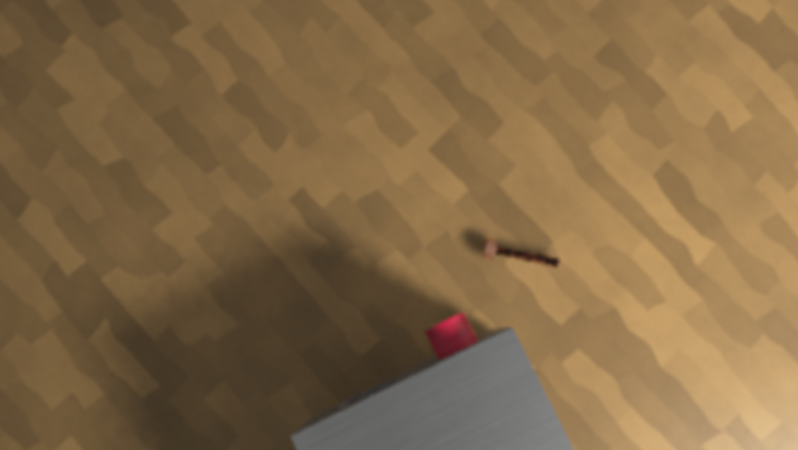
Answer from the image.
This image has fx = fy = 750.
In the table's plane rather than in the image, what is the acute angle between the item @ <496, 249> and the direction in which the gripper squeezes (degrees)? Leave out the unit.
12
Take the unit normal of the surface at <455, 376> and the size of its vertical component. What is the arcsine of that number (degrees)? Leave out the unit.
90
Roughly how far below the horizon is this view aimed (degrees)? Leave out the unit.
82
